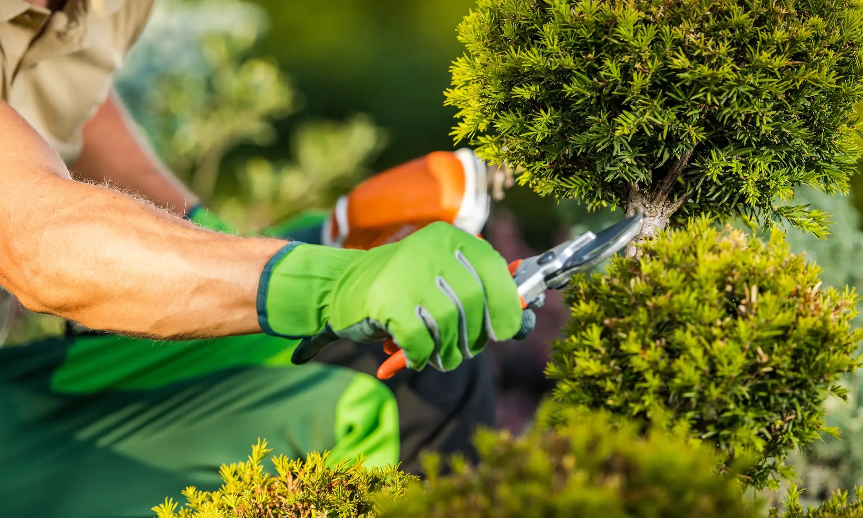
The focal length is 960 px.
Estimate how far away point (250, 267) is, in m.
0.57
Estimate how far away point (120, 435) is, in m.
0.83
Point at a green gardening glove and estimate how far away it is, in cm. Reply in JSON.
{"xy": [395, 294], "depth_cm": 53.0}
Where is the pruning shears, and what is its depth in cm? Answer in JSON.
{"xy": [525, 279], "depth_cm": 55.1}
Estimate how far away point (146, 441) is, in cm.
83.2
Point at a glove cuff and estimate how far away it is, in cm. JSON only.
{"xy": [299, 287], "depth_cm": 55.9}
